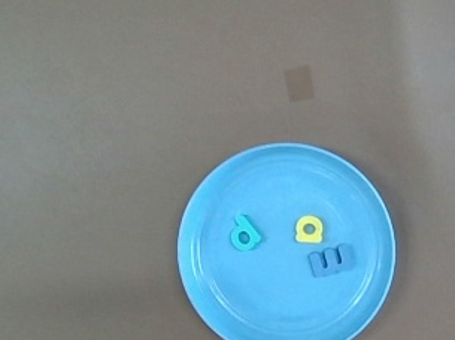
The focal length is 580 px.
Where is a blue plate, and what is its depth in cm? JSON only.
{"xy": [278, 306], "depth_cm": 55.0}
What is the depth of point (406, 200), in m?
0.54
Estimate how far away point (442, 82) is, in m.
0.52
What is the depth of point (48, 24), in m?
0.53
